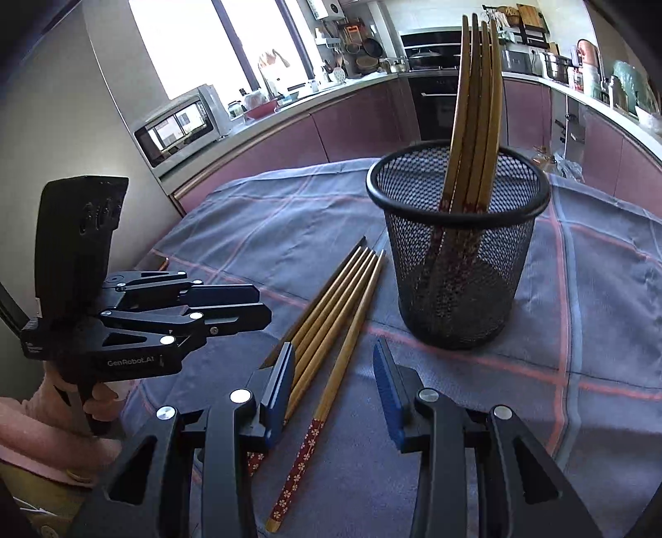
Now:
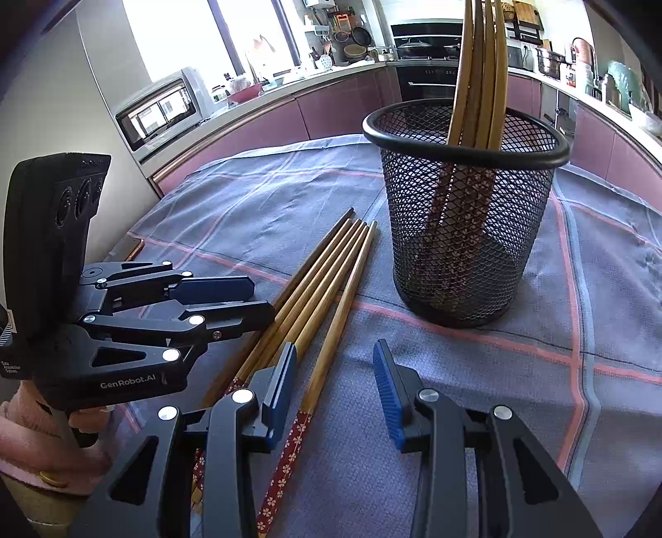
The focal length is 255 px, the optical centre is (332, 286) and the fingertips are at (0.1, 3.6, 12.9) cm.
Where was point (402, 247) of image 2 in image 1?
[404, 280]
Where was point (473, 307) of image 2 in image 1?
[467, 332]
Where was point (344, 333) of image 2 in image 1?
[354, 354]
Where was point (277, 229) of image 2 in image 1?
[296, 255]
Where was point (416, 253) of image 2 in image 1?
[416, 285]
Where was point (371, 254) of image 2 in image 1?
[379, 281]
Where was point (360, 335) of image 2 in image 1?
[367, 355]
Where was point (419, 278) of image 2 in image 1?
[419, 305]
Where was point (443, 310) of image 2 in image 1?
[440, 334]
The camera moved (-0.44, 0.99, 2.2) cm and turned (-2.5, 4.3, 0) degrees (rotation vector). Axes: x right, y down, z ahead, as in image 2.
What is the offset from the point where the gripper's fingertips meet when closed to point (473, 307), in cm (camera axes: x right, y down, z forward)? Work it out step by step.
Match in image 1: (467, 332)
Lens distortion: large, but it mostly cancels out here
With the camera's turn undone = (467, 332) rotated by (2.5, -4.3, 0) degrees = (443, 319)
Disparity in x = 443 - 473 = -30 px
Pixels from centre = 443 - 332 = 111 px
Depth = (focal length * move right - pixels from centre * move ahead) / disparity = (255 * (-0.44) - 111 * 2.2) / (-30) = (-112.2 - 244.2) / (-30) = -356.4 / (-30) = 11.9 cm
Right of the camera: about 7.4 cm
Down from the camera: about 1.1 cm
From the fingertips = (right, down, depth) - fingertips = (7.4, 1.1, 11.9) - (0.1, 3.6, 12.9) = (7.3, -2.5, -1.0) cm
Between the fingers? no
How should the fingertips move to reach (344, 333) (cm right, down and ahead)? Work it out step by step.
Match in image 1: (354, 354)
Lens distortion: small
With the camera's turn undone = (354, 354) rotated by (2.5, -4.3, 0) degrees = (335, 342)
Disparity in x = 335 - 344 = -9 px, too small to triangulate
Depth: about 13.7 cm
Right of the camera = (x - centre x) * depth / focal length = (344 - 332) * 13.7 / 255 = 0.6 cm
Down from the camera = (y - centre y) * depth / focal length = (333 - 286) * 13.7 / 255 = 2.5 cm
From the fingertips = (right, down, depth) - fingertips = (0.6, 2.5, 13.7) - (0.1, 3.6, 12.9) = (0.5, -1.1, 0.8) cm
Between the fingers? maybe
